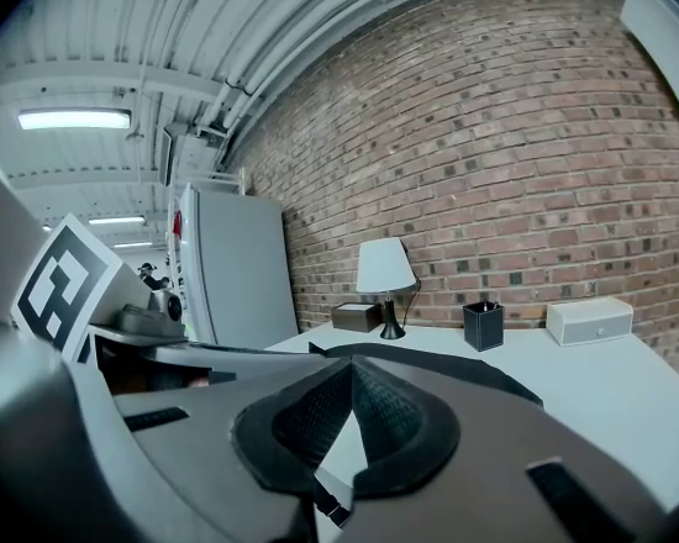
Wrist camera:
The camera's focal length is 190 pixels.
Operator: Quick one: point (349, 268) or point (275, 264), which is farther out from the camera?
Robot: Point (275, 264).
Operator: How much distance separates the camera from point (410, 252)?
Robot: 72.0cm.
Operator: What distance separates point (385, 233) from point (220, 153)?
Robot: 228.4cm.
Operator: the depth at point (343, 104)?
Robot: 82.2cm.
Operator: Which is closer: point (305, 227), point (220, 153)?
Robot: Point (305, 227).
